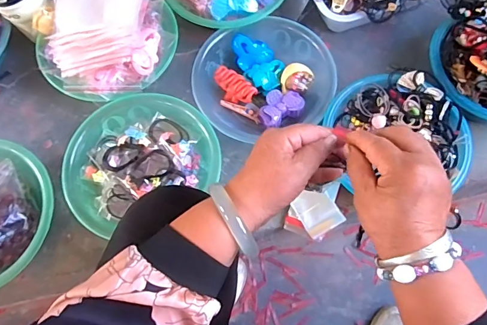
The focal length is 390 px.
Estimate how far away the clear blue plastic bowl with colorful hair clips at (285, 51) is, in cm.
68.9
